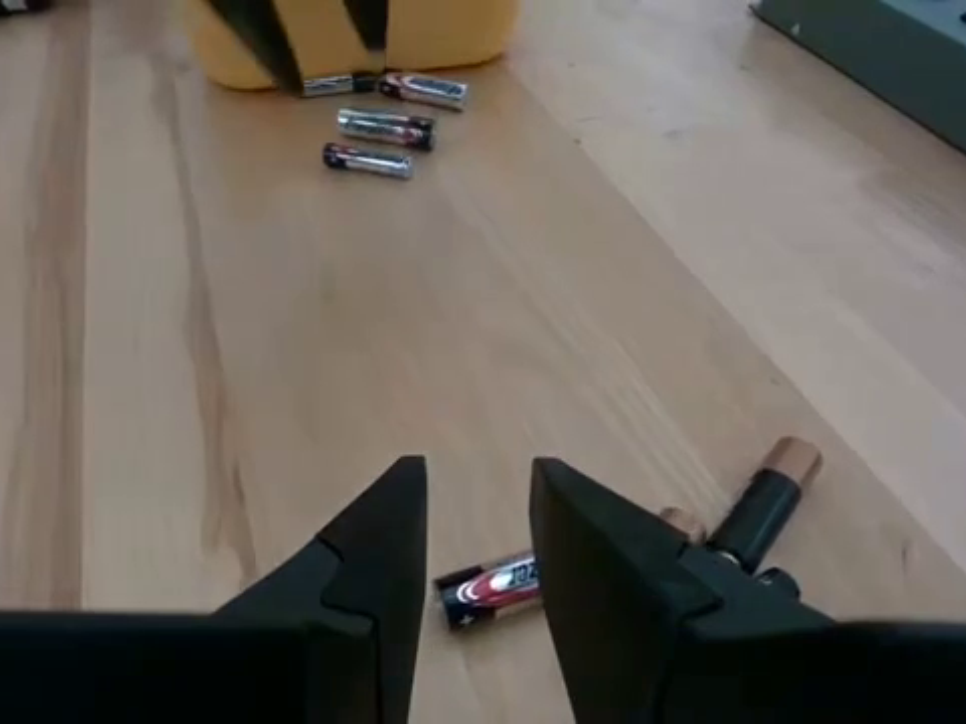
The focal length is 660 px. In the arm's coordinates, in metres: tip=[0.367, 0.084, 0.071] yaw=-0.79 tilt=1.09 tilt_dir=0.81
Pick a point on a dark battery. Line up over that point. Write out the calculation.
Dark battery: at (492, 590)
Going straight down, the gripper lands at: (482, 641)
Gap right in the image: about 0.003 m
Gap up in the image: about 0.010 m
Image right, in the arm's axes = (cos(yaw), sin(yaw)) = (cos(-0.79), sin(-0.79)) = (0.704, -0.710)
Image up, in the arm's axes = (-sin(yaw), cos(yaw)) = (0.710, 0.704)
Move = gap right * image right + gap up * image up = 0.003 * (0.704, -0.710) + 0.010 * (0.710, 0.704) = (0.009, 0.005) m
Target = tip + move = (0.367, 0.084) + (0.009, 0.005) = (0.376, 0.089) m
Length of the move = sqrt(0.009^2 + 0.005^2) = 0.010 m
Lined up already (within 0.02 m)? 0.010 < 0.02, so yes
